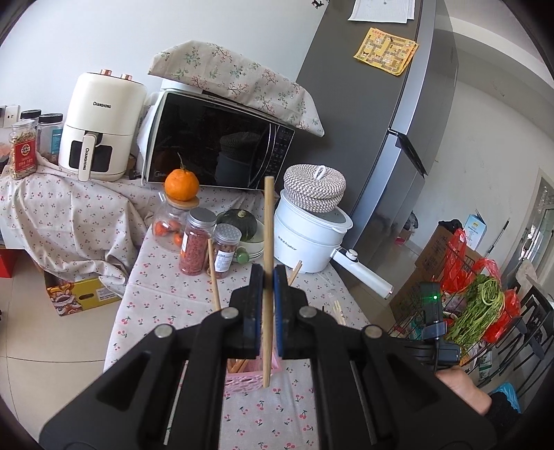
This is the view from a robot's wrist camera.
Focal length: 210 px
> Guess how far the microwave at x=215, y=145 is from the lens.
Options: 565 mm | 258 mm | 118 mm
565 mm
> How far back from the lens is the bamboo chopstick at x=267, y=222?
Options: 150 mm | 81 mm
150 mm
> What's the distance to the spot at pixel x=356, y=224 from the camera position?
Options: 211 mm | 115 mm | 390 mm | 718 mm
718 mm
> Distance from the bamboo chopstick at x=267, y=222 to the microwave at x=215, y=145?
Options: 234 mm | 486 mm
486 mm
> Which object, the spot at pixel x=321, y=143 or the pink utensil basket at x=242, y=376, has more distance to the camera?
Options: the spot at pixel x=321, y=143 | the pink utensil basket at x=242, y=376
the spot at pixel x=321, y=143
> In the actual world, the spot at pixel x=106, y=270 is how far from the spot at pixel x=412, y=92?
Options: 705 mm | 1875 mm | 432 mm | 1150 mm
1150 mm
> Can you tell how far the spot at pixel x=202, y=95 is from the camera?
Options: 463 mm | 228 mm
463 mm
